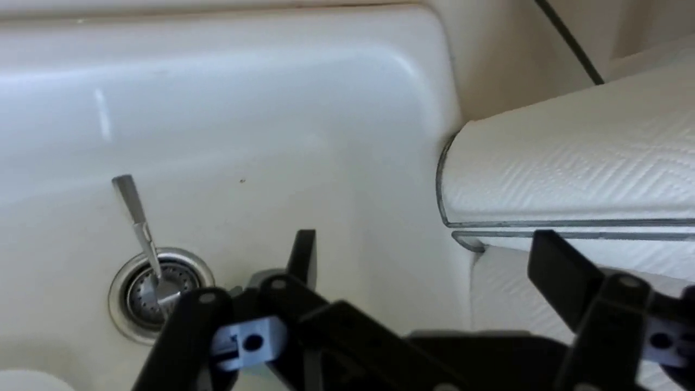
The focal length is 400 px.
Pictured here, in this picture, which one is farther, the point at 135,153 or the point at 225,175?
the point at 225,175

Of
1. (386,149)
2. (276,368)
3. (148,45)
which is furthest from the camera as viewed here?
(386,149)

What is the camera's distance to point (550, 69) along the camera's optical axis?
1.524ft

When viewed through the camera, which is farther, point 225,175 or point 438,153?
point 225,175

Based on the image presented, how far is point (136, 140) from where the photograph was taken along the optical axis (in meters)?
0.409

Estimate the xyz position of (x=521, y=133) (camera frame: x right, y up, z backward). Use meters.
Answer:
(0.137, 0.051, -0.317)

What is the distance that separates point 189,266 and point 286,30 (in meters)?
0.298

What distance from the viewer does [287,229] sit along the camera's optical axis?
0.516 m

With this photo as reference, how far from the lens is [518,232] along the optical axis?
0.323 m

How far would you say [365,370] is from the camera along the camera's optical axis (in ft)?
0.256

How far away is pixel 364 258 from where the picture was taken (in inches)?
21.24

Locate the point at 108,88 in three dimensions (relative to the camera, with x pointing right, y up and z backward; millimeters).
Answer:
(-175, 79, -290)

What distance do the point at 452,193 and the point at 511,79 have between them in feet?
0.573

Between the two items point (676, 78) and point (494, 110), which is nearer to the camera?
point (676, 78)

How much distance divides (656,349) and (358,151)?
1.314ft

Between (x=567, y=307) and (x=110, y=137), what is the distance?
413mm

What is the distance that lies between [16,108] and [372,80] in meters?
0.282

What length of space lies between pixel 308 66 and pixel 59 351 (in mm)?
394

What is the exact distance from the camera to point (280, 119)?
1.519ft

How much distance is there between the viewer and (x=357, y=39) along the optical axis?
1.178 ft

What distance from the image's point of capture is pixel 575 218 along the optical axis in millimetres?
281

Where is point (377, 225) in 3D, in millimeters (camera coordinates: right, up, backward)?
(36, -36, -510)

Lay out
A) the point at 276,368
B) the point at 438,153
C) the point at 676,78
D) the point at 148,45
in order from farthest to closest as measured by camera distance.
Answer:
the point at 438,153 > the point at 148,45 > the point at 676,78 > the point at 276,368
